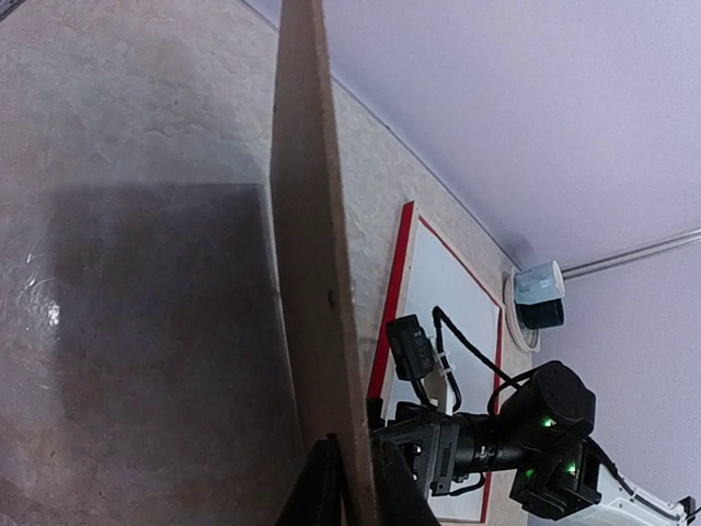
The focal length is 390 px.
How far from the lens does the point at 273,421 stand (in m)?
0.314

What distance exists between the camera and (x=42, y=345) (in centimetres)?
19.2

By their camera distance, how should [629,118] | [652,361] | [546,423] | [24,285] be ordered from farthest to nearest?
[652,361]
[629,118]
[546,423]
[24,285]

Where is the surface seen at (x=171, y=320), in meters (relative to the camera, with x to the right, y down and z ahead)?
(-0.137, 0.043, 0.272)

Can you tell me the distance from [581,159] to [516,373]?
46.1 cm

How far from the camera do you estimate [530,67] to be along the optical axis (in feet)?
1.582

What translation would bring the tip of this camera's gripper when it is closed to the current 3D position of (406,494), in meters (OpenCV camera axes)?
(0.010, -0.006, -0.028)

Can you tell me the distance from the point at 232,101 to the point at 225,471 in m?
0.353

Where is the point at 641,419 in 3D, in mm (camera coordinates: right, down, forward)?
(657, 352, 656)

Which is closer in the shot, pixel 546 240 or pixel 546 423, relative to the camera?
pixel 546 423

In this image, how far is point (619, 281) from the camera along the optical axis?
33.40 inches

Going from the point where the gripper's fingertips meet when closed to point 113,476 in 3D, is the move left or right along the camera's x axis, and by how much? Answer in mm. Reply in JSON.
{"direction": "left", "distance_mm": 164}

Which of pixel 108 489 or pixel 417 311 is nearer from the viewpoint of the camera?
pixel 108 489

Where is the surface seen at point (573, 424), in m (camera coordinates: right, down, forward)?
(0.175, 0.127, 0.253)

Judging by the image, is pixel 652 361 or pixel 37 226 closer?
pixel 37 226

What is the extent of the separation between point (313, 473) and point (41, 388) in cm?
22.4

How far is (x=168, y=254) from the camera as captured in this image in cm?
28.2

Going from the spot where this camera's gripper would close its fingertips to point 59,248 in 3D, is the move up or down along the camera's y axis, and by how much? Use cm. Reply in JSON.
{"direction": "up", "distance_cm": 6.2}

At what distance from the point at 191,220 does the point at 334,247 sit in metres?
0.267

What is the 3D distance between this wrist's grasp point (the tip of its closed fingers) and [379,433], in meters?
0.172

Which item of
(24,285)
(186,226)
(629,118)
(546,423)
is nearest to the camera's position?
(24,285)

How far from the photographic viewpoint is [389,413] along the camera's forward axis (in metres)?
0.418

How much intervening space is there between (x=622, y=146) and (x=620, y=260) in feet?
1.351

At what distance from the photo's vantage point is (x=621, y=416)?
0.694m

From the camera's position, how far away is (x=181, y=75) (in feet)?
1.075

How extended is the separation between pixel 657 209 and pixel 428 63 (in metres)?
0.634

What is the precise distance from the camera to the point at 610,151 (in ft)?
1.918
